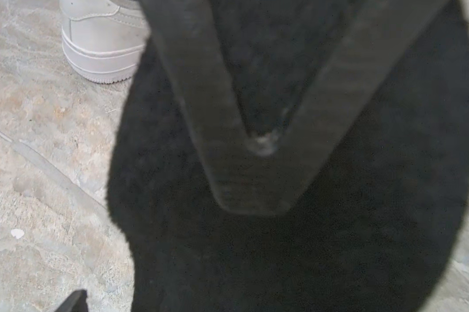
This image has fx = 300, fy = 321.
Q1. How far must you still advance to be level with the shoe at pixel x=104, y=26 in centimetres? Just the number.
A1. 22.3

Q2. So is the shoe at pixel x=104, y=26 left of the fingers, or right of them?
A2. left

Q3. up or down, gripper frame, gripper line to the shoe at pixel x=104, y=26, how far
Answer in centimetres. Just the number. Use signs: + is up.
A3. 4.9

